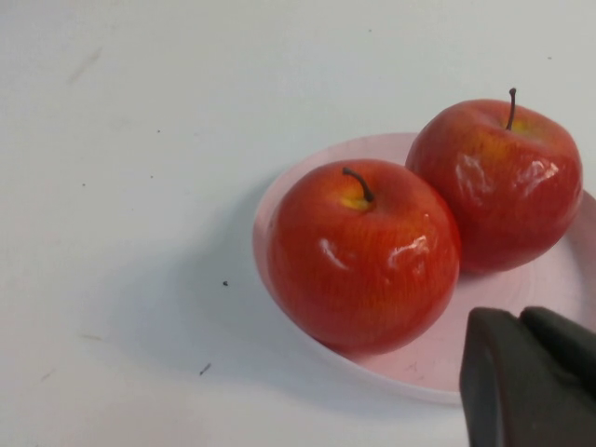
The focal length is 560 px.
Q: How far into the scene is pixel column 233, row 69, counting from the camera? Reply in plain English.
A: The camera is 45.9 cm from pixel column 233, row 69.
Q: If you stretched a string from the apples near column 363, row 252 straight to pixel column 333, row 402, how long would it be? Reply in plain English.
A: Close to 7.3 cm.
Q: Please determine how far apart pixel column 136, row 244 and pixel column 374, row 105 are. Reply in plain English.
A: I'd say 20.6 cm.
